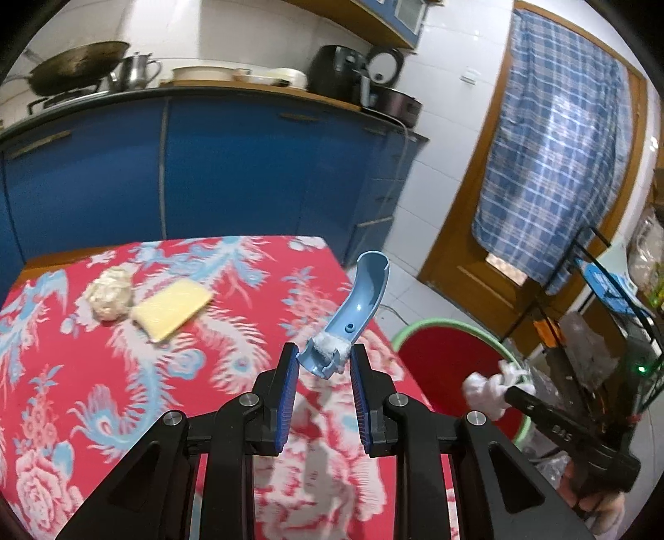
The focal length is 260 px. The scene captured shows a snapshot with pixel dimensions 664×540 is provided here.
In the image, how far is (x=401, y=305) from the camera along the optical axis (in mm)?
1276

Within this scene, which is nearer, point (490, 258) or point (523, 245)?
point (523, 245)

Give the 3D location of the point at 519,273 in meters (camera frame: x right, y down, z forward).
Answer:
(1.017, -0.060, 1.074)

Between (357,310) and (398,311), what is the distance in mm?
1152

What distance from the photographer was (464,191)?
3.692 feet

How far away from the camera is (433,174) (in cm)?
121.4

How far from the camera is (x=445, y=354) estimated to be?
41.0cm

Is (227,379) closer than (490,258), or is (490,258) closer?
(227,379)

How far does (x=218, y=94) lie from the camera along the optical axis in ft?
1.34

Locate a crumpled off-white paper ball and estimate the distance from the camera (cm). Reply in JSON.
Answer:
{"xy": [110, 293], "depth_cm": 19.1}

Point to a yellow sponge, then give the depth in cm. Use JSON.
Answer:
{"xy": [172, 307], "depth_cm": 23.1}

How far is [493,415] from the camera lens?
0.662 ft

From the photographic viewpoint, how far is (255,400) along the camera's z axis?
0.07m

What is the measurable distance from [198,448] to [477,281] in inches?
58.32

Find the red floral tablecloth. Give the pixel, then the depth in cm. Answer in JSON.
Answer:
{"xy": [165, 374], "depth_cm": 19.2}

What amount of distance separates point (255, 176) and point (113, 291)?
1.739 feet

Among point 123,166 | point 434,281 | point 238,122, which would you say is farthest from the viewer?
point 434,281

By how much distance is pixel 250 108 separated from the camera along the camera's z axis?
488 millimetres

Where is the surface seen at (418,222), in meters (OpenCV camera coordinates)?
(0.526, -0.357, 1.374)

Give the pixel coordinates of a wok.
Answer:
[79, 69]

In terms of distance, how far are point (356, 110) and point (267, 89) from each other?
1.176 feet
